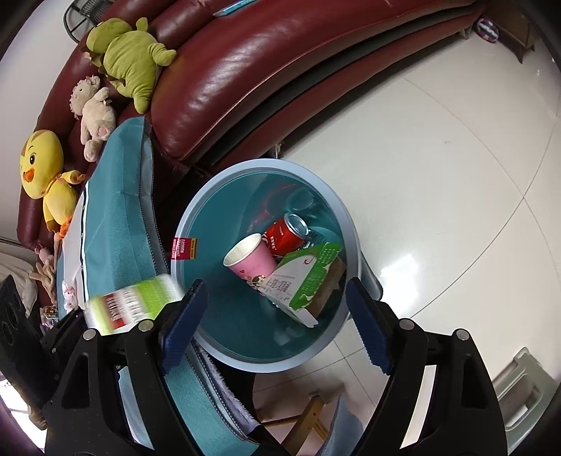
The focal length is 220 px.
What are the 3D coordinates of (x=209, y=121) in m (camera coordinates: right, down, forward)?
(-0.148, -0.229, 0.418)

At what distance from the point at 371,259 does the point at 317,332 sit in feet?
1.40

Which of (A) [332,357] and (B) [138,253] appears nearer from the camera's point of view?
(B) [138,253]

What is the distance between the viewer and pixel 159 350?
0.06 metres

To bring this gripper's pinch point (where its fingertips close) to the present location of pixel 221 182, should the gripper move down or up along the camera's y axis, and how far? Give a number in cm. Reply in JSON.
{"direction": "up", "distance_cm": 9.0}

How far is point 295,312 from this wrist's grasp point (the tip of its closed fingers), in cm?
5.9

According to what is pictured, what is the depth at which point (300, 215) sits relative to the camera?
1.152 ft

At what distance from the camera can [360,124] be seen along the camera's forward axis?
0.64m

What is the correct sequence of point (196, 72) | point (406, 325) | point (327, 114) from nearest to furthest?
point (406, 325) → point (196, 72) → point (327, 114)

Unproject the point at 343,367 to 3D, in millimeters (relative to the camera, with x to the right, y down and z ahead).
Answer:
(193, 411, 509)

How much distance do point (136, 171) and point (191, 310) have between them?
1.087 feet

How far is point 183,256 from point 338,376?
1.834 ft

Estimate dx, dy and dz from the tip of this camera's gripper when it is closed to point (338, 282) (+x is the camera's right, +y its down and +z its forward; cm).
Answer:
(5.1, 1.2, 4.8)

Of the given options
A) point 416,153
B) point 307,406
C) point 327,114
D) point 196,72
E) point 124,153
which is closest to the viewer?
point 124,153

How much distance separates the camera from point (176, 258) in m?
0.26

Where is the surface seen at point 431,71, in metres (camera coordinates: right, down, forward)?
(0.635, -0.637, 0.536)

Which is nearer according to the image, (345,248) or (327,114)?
(345,248)

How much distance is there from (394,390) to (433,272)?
583mm

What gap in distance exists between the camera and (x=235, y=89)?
0.39 metres

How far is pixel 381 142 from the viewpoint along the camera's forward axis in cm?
59.6

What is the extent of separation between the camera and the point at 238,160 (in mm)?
594

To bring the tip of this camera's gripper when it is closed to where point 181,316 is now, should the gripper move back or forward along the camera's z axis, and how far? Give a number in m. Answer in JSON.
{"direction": "back", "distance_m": 0.050}

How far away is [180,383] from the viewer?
0.18 metres

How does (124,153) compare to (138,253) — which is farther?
(124,153)

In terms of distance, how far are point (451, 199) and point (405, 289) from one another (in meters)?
0.29

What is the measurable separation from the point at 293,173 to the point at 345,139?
1.777ft

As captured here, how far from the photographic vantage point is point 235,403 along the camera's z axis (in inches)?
7.28
